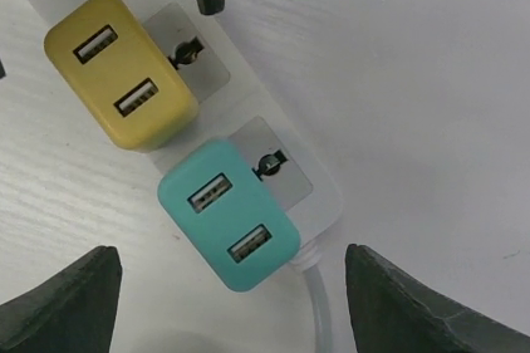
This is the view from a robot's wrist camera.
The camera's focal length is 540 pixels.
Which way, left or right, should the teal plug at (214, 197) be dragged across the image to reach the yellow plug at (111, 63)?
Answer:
Left.
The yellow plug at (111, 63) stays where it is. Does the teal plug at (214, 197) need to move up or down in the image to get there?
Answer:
Up.
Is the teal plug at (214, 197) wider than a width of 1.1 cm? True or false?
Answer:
True.
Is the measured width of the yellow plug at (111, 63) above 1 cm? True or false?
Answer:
True.
